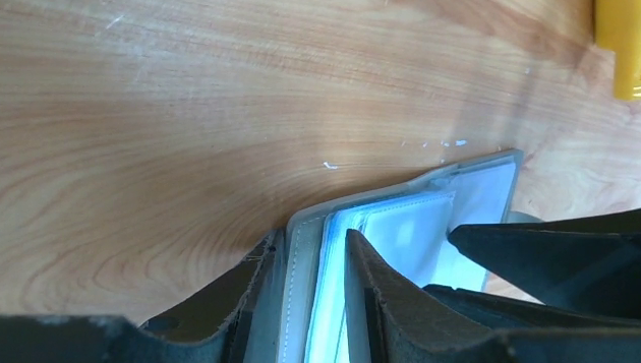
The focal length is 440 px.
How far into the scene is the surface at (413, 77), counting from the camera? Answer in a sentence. It's about 16.6 cm away.
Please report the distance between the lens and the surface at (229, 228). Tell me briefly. Close to 13.8 cm.
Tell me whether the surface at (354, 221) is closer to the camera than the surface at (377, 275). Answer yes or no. no
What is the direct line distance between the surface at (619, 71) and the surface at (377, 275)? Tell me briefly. roughly 20.1 cm
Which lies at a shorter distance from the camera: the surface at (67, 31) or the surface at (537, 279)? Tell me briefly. Looks like the surface at (67, 31).
